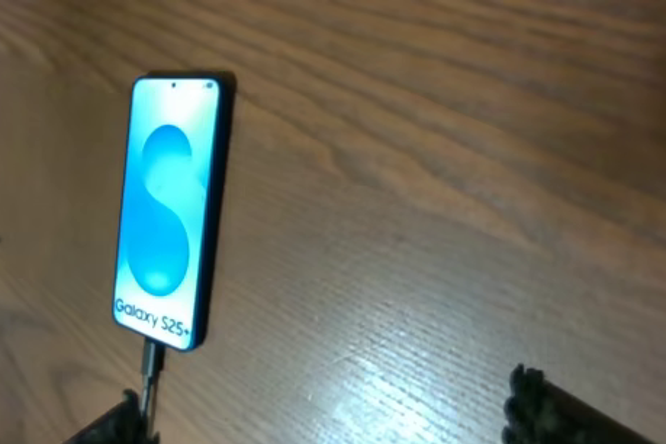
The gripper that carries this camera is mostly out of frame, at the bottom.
Operator: For alignment with the phone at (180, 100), how should the TCP move across and up or down in its own frame? Answer in centimeters.
Robot: Adjust 7.6 centimeters to the left and 4.2 centimeters up.
Operator: How deep is the phone relative to the fingertips, in the gripper's pointing direction? Answer in centimeters.
Robot: Looks like 20.4 centimeters.
